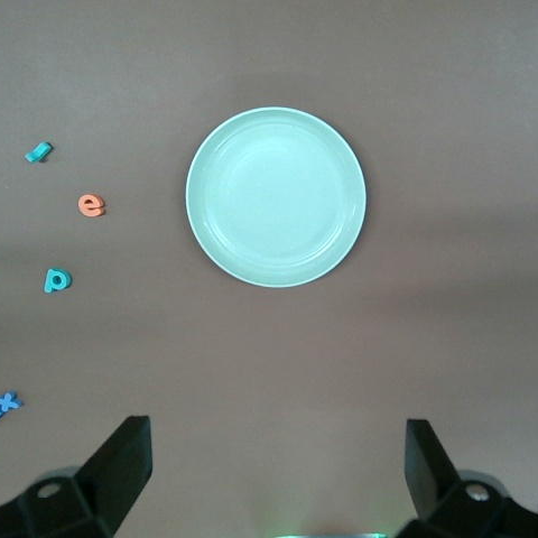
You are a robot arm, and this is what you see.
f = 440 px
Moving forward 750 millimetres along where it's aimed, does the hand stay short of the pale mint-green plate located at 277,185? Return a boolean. False
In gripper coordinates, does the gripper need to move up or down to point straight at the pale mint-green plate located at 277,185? Up
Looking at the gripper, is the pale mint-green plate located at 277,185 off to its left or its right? left
